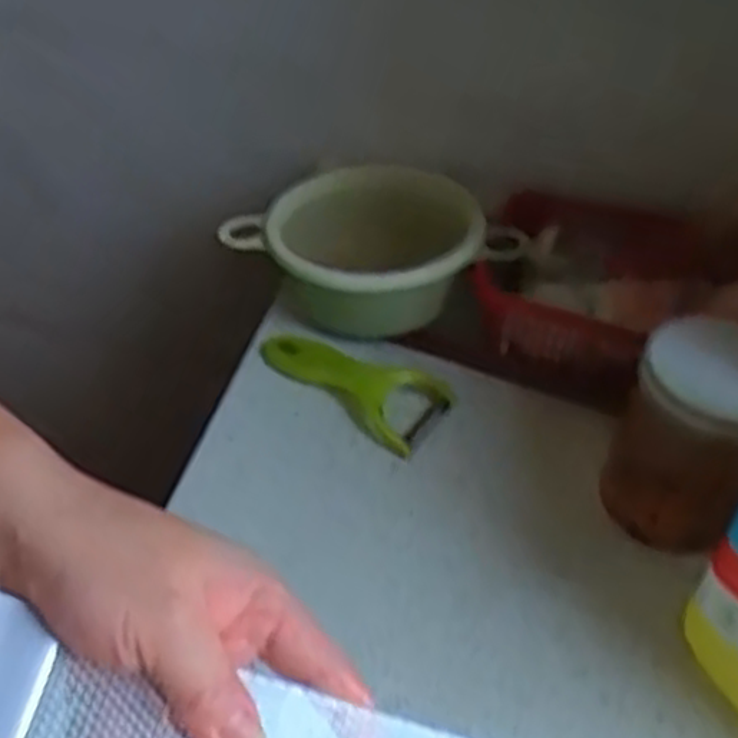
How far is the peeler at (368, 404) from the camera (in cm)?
63.3
